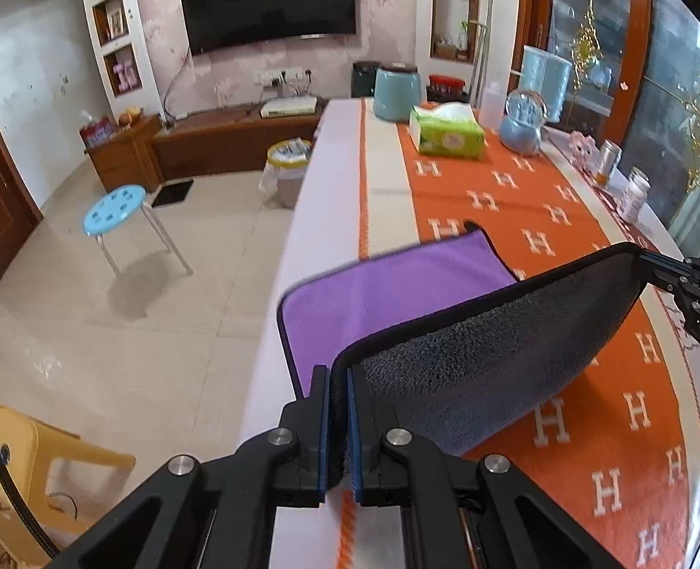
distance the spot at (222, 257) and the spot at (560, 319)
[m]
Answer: 1.50
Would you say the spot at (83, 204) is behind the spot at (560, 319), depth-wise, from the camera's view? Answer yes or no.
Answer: Yes.
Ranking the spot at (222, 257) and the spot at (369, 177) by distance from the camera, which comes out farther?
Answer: spot at (222, 257)
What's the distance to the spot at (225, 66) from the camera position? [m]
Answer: 1.67
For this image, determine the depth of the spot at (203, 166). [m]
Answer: 1.91
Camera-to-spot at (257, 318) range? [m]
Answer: 1.24
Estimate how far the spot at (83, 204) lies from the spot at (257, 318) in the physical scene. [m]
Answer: 2.14
